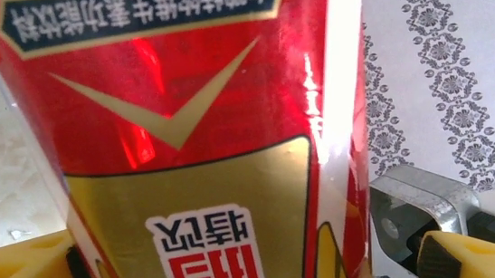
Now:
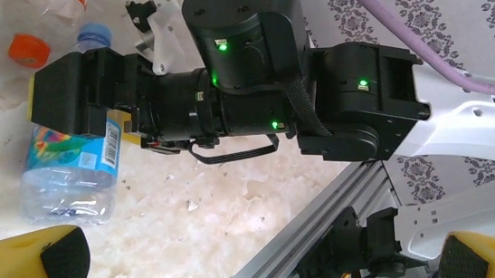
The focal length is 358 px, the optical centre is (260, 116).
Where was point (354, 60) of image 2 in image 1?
moved
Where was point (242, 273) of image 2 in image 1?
out of view
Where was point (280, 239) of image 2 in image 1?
out of view
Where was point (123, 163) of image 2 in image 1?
out of view
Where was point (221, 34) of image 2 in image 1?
moved
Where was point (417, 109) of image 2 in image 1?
moved
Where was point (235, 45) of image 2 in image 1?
moved
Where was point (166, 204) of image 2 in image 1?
out of view
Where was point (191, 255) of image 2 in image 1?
out of view
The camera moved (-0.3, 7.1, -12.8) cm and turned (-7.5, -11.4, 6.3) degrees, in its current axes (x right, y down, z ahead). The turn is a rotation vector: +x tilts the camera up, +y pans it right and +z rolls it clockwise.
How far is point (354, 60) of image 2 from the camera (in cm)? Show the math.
In image 1: it moved, so can't triangulate
Estimated depth ≈ 24.8 cm
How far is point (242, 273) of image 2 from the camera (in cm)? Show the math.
In image 1: out of view, so can't triangulate
Estimated depth ≈ 44.6 cm
